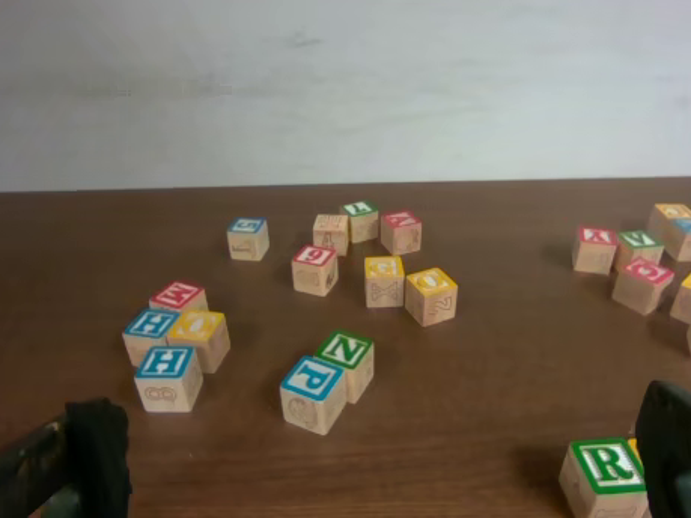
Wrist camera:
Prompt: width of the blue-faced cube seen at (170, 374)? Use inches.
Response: 1.6

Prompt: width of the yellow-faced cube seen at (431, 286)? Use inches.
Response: 1.6

